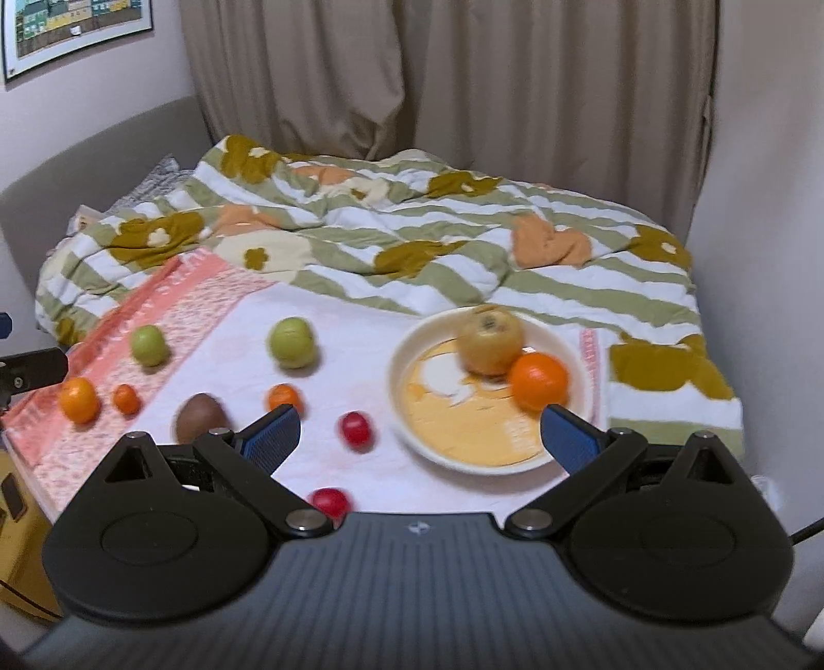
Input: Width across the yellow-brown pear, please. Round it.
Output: 0.07 metres
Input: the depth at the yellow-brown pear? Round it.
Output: 0.36 metres
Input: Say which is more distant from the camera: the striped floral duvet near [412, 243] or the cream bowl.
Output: the striped floral duvet
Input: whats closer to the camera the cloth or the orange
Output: the orange
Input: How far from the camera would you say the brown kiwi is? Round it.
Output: 0.31 metres
